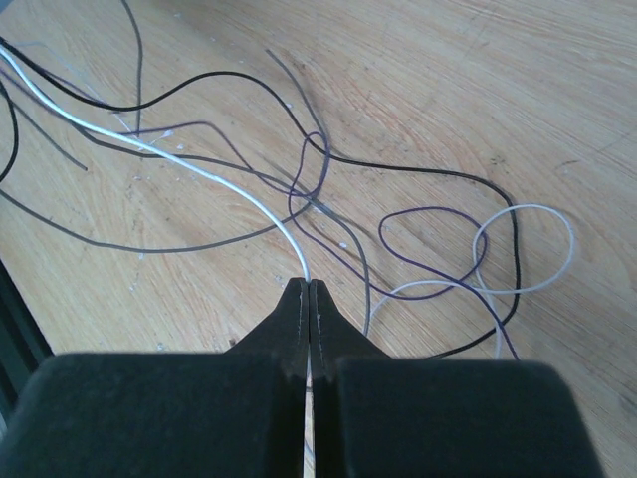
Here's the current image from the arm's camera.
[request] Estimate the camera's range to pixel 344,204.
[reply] Approximately 0.299 m
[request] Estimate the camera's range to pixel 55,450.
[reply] Approximately 0.029 m
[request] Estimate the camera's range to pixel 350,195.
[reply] Approximately 0.300 m
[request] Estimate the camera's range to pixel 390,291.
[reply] Approximately 0.269 m
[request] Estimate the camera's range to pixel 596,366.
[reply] Approximately 0.221 m
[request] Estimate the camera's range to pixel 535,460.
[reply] Approximately 0.028 m
